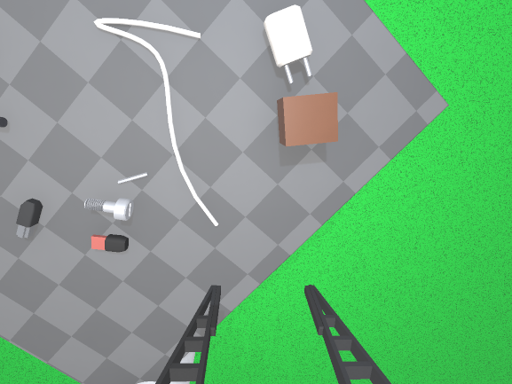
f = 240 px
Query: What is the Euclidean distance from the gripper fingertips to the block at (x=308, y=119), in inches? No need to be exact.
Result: 6
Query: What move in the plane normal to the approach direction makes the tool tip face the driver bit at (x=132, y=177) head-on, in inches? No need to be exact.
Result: 5 to the left; 1 up
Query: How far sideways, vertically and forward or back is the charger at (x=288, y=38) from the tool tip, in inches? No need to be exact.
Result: 1 to the right; 6 up; 6 forward
